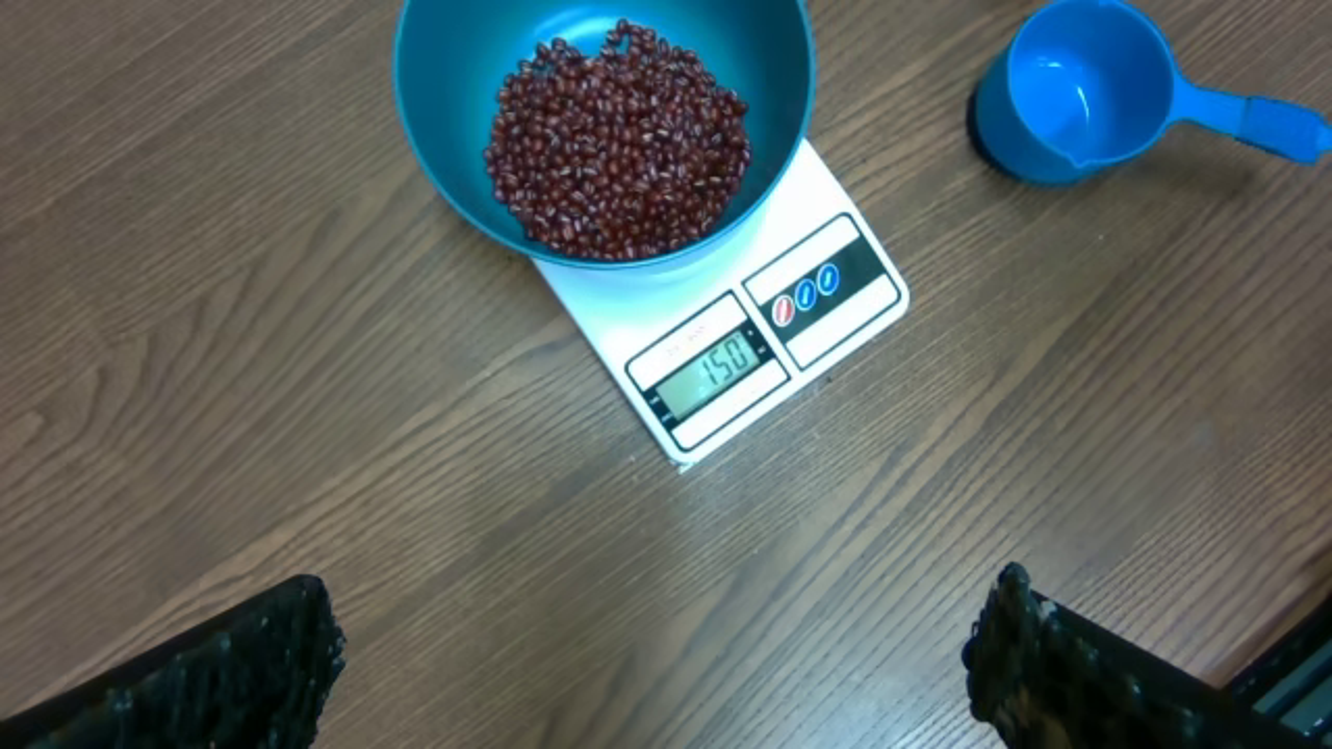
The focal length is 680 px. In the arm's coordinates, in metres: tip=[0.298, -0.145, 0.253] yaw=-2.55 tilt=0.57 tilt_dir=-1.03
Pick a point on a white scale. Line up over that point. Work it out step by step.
White scale: pixel (719, 329)
Spot straight below the gripper: (649, 496)
Error right in the picture: about 0.034 m
Error up in the picture: about 0.085 m
Picture right, in the arm's axes = (cos(yaw), sin(yaw)) = (cos(-2.55), sin(-2.55)) = (-0.830, -0.558)
Picture up, in the arm's axes = (-sin(yaw), cos(yaw)) = (0.558, -0.830)
Move = error right * picture right + error up * picture up = 0.034 * (-0.830, -0.558) + 0.085 * (0.558, -0.830) = (0.019, -0.090) m
Goal = tip + move = (0.298, -0.145) + (0.019, -0.090) = (0.317, -0.235) m
Length of the move = sqrt(0.019^2 + (-0.090)^2) = 0.092 m
Lined up before the move (within 0.02 m)? 0.092 >= 0.02, so no
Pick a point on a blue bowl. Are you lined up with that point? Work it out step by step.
Blue bowl: pixel (465, 38)
Spot straight below the gripper: (649, 496)
Error right in the picture: about -0.087 m
Error up in the picture: about 0.206 m
Picture right, in the arm's axes = (cos(yaw), sin(yaw)) = (cos(-2.55), sin(-2.55)) = (-0.830, -0.558)
Picture up, in the arm's axes = (-sin(yaw), cos(yaw)) = (0.558, -0.830)
Move = error right * picture right + error up * picture up = -0.087 * (-0.830, -0.558) + 0.206 * (0.558, -0.830) = (0.187, -0.122) m
Goal = tip + move = (0.298, -0.145) + (0.187, -0.122) = (0.485, -0.267) m
Length of the move = sqrt(0.187^2 + (-0.122)^2) = 0.223 m
Lined up (within 0.02 m)? 0.223 >= 0.02, so no
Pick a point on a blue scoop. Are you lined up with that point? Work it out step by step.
Blue scoop: pixel (1085, 94)
Spot straight below the gripper: (649, 496)
Error right in the picture: about 0.241 m
Error up in the picture: about 0.225 m
Picture right, in the arm's axes = (cos(yaw), sin(yaw)) = (cos(-2.55), sin(-2.55)) = (-0.830, -0.558)
Picture up, in the arm's axes = (-sin(yaw), cos(yaw)) = (0.558, -0.830)
Move = error right * picture right + error up * picture up = 0.241 * (-0.830, -0.558) + 0.225 * (0.558, -0.830) = (-0.074, -0.321) m
Goal = tip + move = (0.298, -0.145) + (-0.074, -0.321) = (0.224, -0.466) m
Length of the move = sqrt((-0.074)^2 + (-0.321)^2) = 0.329 m
Lined up (within 0.02 m)? 0.329 >= 0.02, so no
